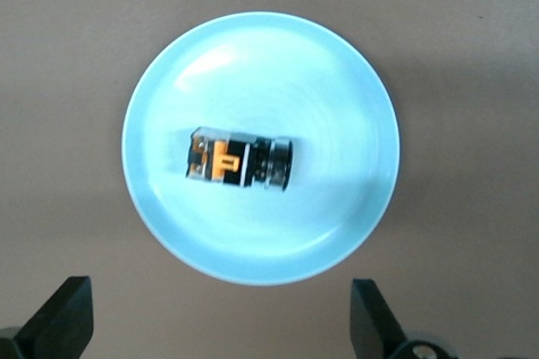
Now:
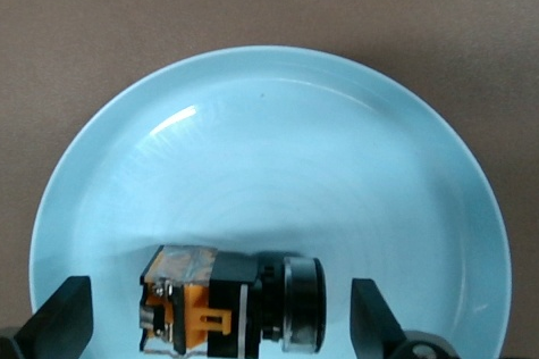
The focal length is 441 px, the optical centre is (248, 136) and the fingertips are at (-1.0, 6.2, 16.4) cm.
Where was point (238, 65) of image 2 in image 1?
[257, 23]
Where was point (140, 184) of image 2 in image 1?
[191, 89]
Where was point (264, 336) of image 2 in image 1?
[255, 178]
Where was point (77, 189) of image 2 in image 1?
[155, 87]
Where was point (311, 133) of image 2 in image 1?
[296, 68]
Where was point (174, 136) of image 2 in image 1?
[214, 62]
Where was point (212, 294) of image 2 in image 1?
[230, 148]
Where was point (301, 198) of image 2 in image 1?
[286, 106]
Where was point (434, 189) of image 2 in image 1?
[363, 107]
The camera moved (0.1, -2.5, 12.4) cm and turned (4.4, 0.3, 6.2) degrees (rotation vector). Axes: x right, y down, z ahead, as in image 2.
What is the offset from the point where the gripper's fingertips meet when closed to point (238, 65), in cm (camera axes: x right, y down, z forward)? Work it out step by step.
Same point in image 1: (257, 23)
Lens distortion: small
Without the rotation = (257, 23) rotated by (-4.4, -0.3, -6.2) degrees = (244, 58)
Parallax in y = 58 - 65 = -7 px, too small to triangulate
Estimated depth ≈ 16.6 cm
Right of the camera = (x - centre x) · depth / focal length = (238 - 248) · 16.6 / 441 = -0.4 cm
Down from the camera = (y - centre y) · depth / focal length = (65 - 136) · 16.6 / 441 = -2.7 cm
From the fingertips = (right, down, depth) - fingertips = (-0.4, -2.7, 16.6) - (-1.0, 6.2, 16.4) = (0.6, -8.9, 0.2) cm
Would closing now pinch that exact spot? no
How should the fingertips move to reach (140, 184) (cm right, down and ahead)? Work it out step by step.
Same point in image 1: (191, 89)
Lens distortion: small
Without the rotation = (191, 89) rotated by (-4.4, -0.3, -6.2) degrees = (186, 129)
Parallax in y = 129 - 184 = -55 px
Pixels from centre = 129 - 136 = -7 px
Depth = (focal length · move down - pixels from centre · move ahead) / parallax = (441 · (-2.5) - (-7) · 12.4) / (-55) = (-1102.5 - (-86.8)) / (-55) = -1015.7 / (-55) = 18.5 cm
Right of the camera = (x - centre x) · depth / focal length = (140 - 248) · 18.5 / 441 = -4.5 cm
Down from the camera = (y - centre y) · depth / focal length = (184 - 136) · 18.5 / 441 = 2.0 cm
From the fingertips = (right, down, depth) - fingertips = (-4.5, 2.0, 18.5) - (-1.0, 6.2, 16.4) = (-3.5, -4.2, 2.1) cm
Would closing now pinch that exact spot? no
